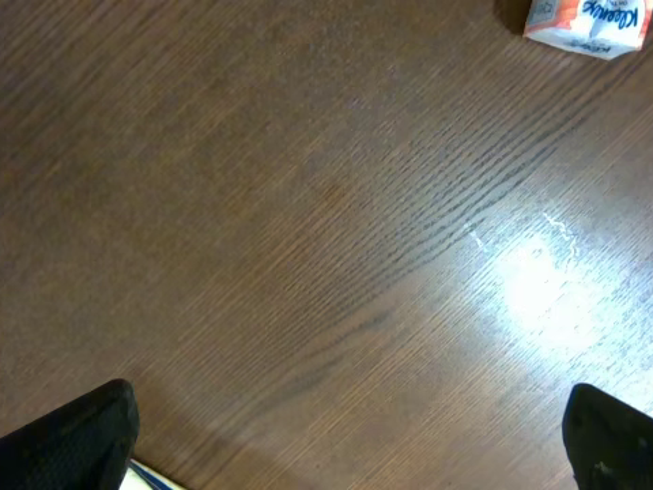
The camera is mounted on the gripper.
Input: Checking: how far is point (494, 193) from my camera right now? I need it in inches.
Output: 9.6 in or so.
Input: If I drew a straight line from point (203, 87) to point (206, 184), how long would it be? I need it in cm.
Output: My estimate is 4.5 cm.
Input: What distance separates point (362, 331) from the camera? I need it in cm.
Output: I'd estimate 24.8 cm.
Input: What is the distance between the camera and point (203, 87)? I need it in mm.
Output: I'd say 208 mm.
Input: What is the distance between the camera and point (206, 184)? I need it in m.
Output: 0.217 m from the camera.
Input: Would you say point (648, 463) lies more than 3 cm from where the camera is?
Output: yes
